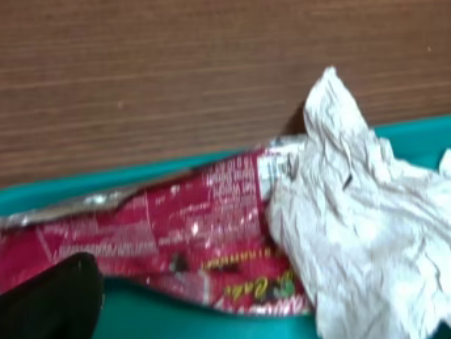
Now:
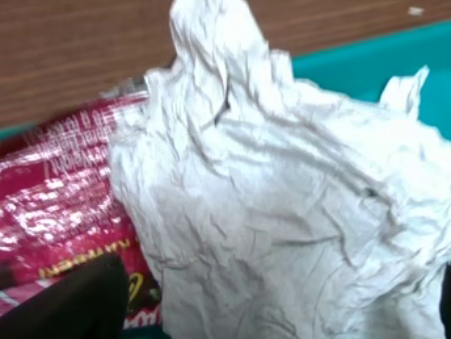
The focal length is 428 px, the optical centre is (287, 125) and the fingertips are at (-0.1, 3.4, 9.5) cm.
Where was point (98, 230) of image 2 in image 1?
[237, 241]
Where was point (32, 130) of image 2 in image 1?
[205, 166]
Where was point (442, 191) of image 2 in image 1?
out of view
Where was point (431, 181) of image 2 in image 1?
out of view
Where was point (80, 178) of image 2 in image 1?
[229, 202]
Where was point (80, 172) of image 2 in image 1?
[230, 198]
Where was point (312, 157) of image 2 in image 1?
[414, 214]
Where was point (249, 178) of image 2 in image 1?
[369, 229]
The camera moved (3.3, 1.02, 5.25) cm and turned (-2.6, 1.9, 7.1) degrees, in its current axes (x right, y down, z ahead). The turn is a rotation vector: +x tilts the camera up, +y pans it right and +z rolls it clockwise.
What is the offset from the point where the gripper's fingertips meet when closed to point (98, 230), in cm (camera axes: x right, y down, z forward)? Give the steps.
Same point in image 1: (237, 241)
Lens distortion: small
Corrected for the turn = (237, 241) rotated by (2.6, -1.9, -7.1) degrees = (237, 227)
Shift in x = 237 - 98 = 139 px
Pixels from centre = 237 - 287 = -50 px
Depth = (focal length * move right - pixels from centre * move ahead) / shift = (428 * 3.3 - (-50) * 5.25) / 139 = (1412.4 - (-262.5)) / 139 = 1674.9 / 139 = 12.0 cm
Right of the camera = (x - centre x) * depth / focal length = (98 - 287) * 12.0 / 428 = -5.3 cm
Down from the camera = (y - centre y) * depth / focal length = (230 - 125) * 12.0 / 428 = 2.9 cm
Offset = (right, down, depth) - fingertips = (-5.3, 2.9, 12.0) - (-0.1, 3.4, 9.5) = (-5.2, -0.5, 2.5) cm
Between the fingers? no
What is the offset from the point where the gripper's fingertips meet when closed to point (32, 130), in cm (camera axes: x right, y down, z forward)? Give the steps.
Same point in image 1: (205, 166)
Lens distortion: small
Corrected for the turn = (205, 166) rotated by (2.6, -1.9, -7.1) degrees = (195, 157)
Shift in x = 195 - 32 = 163 px
Pixels from centre = 195 - 287 = -92 px
Depth = (focal length * move right - pixels from centre * move ahead) / shift = (428 * 3.3 - (-92) * 5.25) / 163 = (1412.4 - (-483)) / 163 = 1895.4 / 163 = 11.6 cm
Right of the camera = (x - centre x) * depth / focal length = (32 - 287) * 11.6 / 428 = -6.9 cm
Down from the camera = (y - centre y) * depth / focal length = (130 - 125) * 11.6 / 428 = 0.1 cm
Offset = (right, down, depth) - fingertips = (-6.9, 0.1, 11.6) - (-0.1, 3.4, 9.5) = (-6.8, -3.3, 2.1) cm
Between the fingers? no
